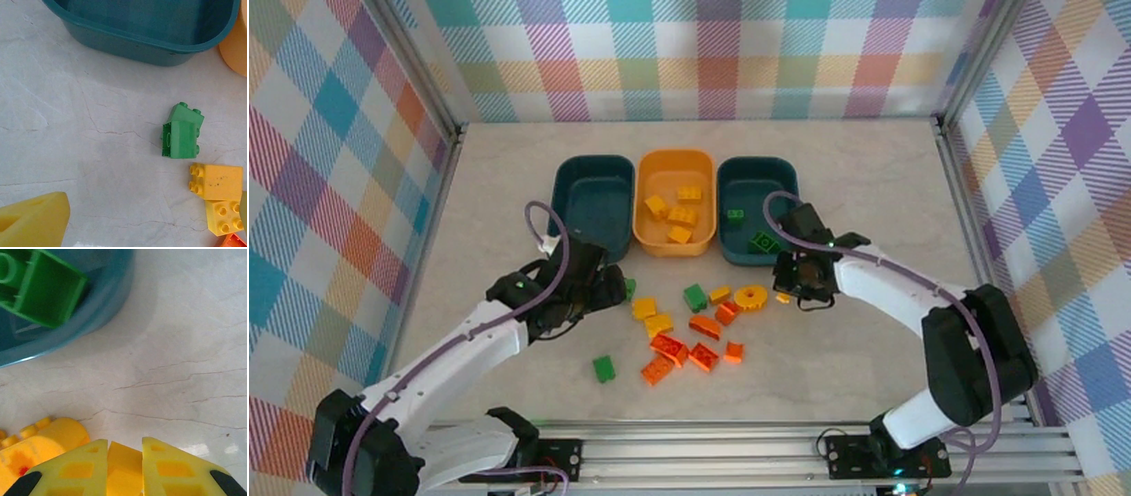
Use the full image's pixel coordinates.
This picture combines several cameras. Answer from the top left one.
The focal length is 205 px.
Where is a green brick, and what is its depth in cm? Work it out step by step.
Pixel: (181, 132)
Edges: (180, 121), (180, 158)
Apparent span = 158 − 121 = 37 px
Physical span ≈ 3.1 cm
Depth = focal length × physical span / apparent span = 205 × 3.1 / 37 = 17.2 cm
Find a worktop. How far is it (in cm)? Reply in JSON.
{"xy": [67, 130], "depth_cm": 19.7}
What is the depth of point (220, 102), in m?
0.230
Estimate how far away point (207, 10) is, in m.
0.217
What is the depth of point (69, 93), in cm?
20.1
